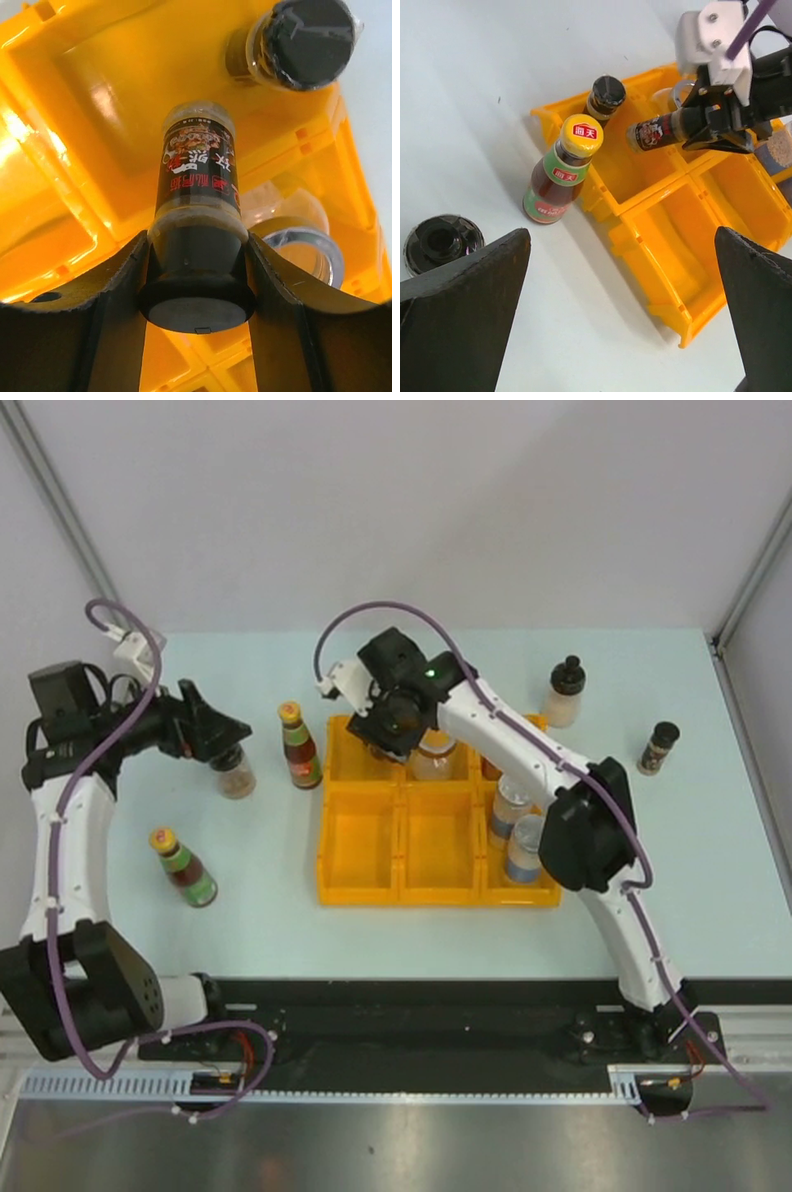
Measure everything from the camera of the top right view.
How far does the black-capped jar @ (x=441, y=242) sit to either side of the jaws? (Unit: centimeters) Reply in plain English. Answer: The arm's lateral step to align the jaws with the black-capped jar @ (x=441, y=242) is 13.0cm left.
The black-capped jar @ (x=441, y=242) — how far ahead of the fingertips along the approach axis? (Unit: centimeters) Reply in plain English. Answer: In the gripper's forward direction, the gap from the tips to the black-capped jar @ (x=441, y=242) measures 3.9cm.
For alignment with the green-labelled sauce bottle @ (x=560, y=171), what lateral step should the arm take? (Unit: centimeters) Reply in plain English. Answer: Compared with the fingertips, the green-labelled sauce bottle @ (x=560, y=171) sits off to the side by 5.5cm left.
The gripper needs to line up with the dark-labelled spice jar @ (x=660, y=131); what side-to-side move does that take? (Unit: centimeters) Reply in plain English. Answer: The lateral move that lines the hand up with the dark-labelled spice jar @ (x=660, y=131) is 4.2cm right.
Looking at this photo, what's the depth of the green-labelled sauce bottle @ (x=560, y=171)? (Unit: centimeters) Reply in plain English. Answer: Looking through the camera, the green-labelled sauce bottle @ (x=560, y=171) is about 27.9cm away.
